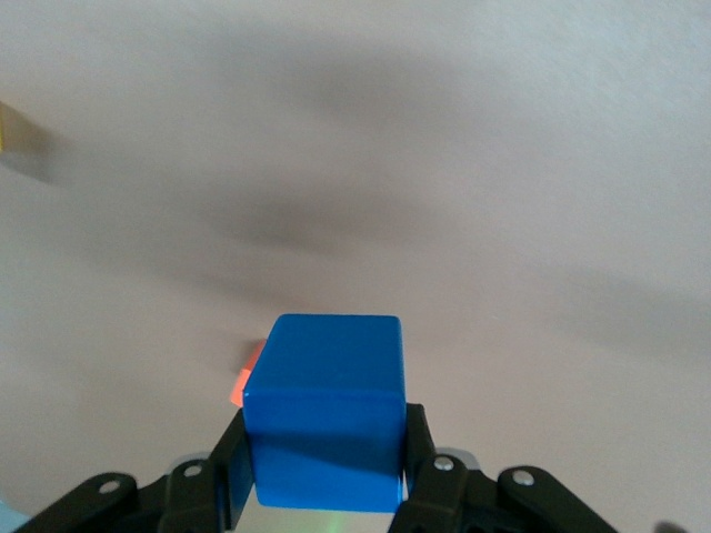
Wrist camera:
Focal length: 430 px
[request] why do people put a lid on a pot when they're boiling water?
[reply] a lid traps the heat so the water boils faster.
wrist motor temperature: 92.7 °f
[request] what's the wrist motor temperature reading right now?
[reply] the wrist motor is reading 92.7 °f.
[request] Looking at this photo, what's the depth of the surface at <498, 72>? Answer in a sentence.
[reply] I'd say 28.9 centimetres.
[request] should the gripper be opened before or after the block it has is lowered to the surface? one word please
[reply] after
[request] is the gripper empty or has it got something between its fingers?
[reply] it's got a blue block between its fingers.
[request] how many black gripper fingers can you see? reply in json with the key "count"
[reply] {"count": 2}
